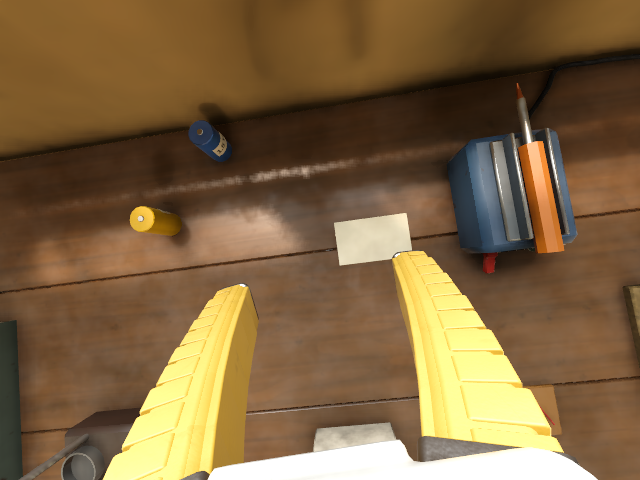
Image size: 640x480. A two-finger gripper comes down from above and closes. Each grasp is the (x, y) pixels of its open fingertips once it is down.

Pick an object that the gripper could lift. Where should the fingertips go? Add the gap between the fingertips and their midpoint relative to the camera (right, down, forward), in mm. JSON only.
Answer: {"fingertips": [[153, 241], [162, 202]], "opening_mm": 54, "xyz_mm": [-219, -24, 358]}

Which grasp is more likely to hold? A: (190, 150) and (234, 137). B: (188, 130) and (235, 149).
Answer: A

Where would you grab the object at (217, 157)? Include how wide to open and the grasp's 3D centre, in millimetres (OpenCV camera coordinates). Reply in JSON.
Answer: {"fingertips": [[185, 144], [239, 141]], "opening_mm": 77, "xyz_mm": [-146, -131, 360]}

